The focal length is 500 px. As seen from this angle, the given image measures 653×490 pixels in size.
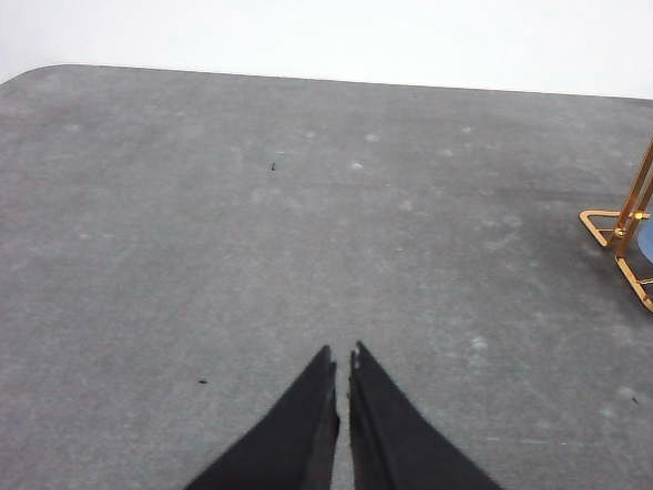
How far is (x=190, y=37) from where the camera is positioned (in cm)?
66.6

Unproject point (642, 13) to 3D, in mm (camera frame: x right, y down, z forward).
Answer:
(400, -293, 624)

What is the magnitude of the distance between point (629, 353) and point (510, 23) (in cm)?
49.9

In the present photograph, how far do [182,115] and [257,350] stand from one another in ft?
1.207

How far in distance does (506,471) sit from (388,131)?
1.302 ft

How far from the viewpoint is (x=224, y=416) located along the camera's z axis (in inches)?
9.43

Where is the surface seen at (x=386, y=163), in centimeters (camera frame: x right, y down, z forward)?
(5.8, -7.8, 48.1)

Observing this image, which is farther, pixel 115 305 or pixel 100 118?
pixel 100 118

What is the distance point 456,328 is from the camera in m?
0.295

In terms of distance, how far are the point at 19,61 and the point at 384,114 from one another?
1.642ft

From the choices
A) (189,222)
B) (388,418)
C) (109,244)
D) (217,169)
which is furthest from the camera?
(217,169)

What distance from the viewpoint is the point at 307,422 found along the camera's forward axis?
87 millimetres

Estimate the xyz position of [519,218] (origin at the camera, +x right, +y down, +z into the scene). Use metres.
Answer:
(0.156, -0.021, 0.402)

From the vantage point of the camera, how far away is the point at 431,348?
281 mm

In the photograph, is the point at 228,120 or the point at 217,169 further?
the point at 228,120

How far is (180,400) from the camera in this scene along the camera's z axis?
246mm

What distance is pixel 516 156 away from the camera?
1.662ft

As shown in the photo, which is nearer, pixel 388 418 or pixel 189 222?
pixel 388 418

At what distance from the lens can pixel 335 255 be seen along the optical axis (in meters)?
0.351

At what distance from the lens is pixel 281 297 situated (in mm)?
312

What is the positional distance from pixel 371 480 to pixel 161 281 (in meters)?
0.263

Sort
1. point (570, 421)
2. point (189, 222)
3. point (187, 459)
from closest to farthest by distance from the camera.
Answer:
point (187, 459) < point (570, 421) < point (189, 222)

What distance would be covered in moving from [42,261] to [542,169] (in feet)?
1.405
